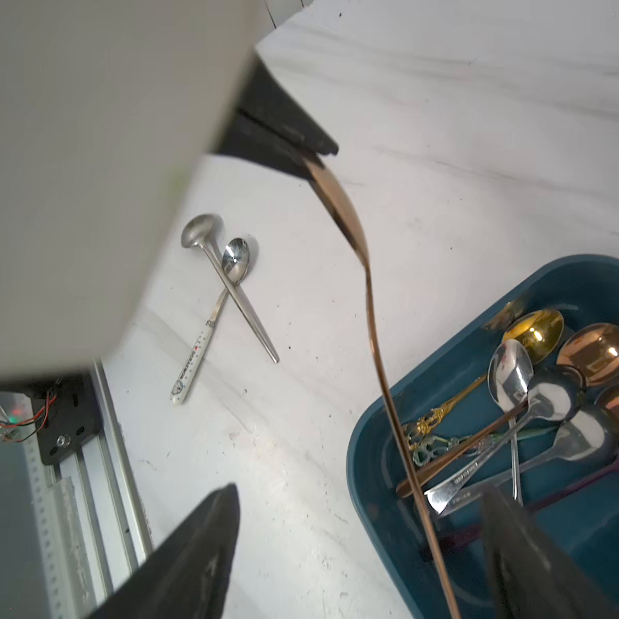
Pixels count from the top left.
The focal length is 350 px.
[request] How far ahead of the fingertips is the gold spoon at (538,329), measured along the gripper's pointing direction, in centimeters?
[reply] Still 17.7 cm.
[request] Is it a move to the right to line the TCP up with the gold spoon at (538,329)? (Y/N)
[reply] Y
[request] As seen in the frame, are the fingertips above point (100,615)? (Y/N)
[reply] Y.
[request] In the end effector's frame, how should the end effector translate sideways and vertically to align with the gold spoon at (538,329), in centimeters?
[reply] It's 14.2 cm right and 4.8 cm down.
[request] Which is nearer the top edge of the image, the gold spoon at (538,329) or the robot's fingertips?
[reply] The gold spoon at (538,329) is closer to the top edge than the robot's fingertips.
